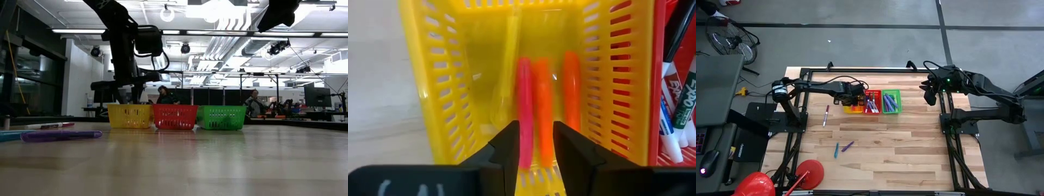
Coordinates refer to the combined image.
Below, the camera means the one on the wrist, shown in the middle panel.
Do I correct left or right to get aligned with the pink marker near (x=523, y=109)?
Should be left.
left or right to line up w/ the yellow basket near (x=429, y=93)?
Going by the photo, left.
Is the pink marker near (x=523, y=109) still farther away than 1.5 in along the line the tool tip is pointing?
no
